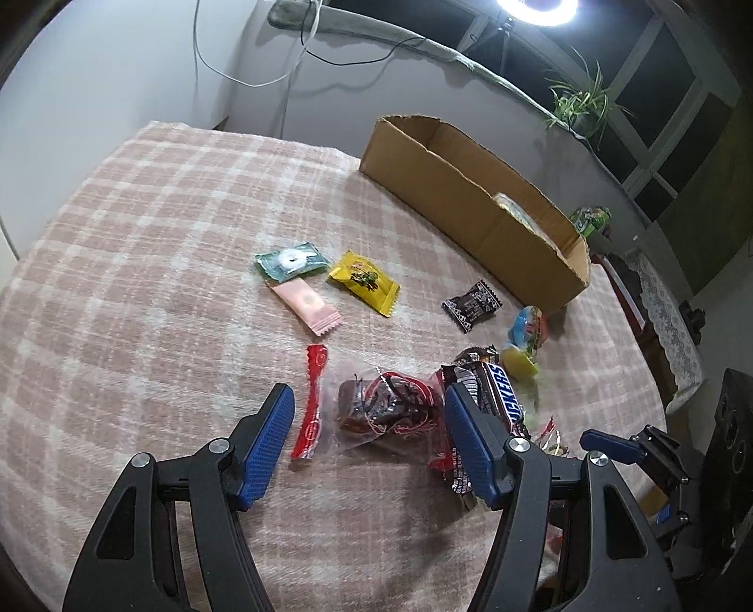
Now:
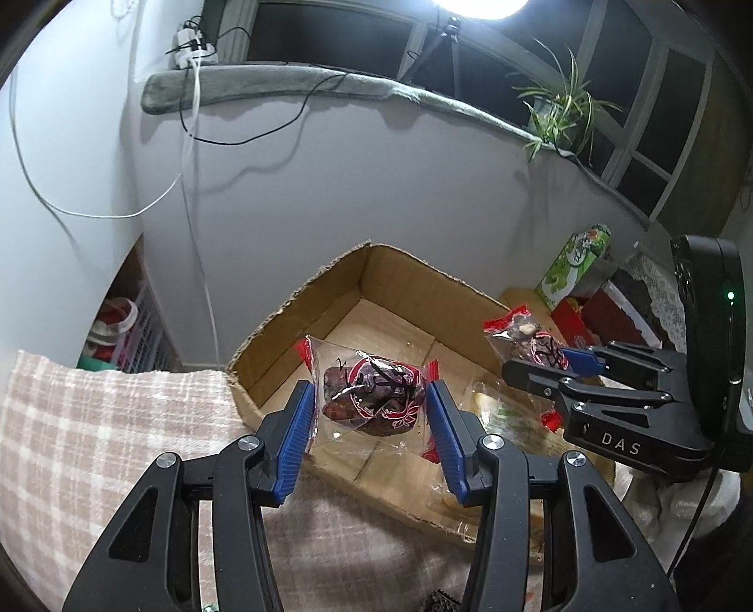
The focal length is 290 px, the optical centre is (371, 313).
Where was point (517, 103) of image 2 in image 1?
[546, 90]
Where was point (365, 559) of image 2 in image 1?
[429, 248]
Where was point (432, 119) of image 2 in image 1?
[479, 84]
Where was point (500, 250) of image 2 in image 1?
hidden
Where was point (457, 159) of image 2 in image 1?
[492, 117]
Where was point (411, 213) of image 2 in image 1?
hidden
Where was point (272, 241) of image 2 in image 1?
[338, 144]
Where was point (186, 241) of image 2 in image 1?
[266, 130]
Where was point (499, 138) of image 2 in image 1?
[527, 110]
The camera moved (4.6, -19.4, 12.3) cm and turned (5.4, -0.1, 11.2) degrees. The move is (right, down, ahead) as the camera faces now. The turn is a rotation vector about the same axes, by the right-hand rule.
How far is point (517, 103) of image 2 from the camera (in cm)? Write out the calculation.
In image 1: (546, 90)
Lens distortion: too large to triangulate
Depth by eye: about 46.6 cm
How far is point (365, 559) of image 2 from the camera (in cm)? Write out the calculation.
In image 1: (429, 248)
Lens distortion: too large to triangulate
Depth by eye: about 13.0 cm
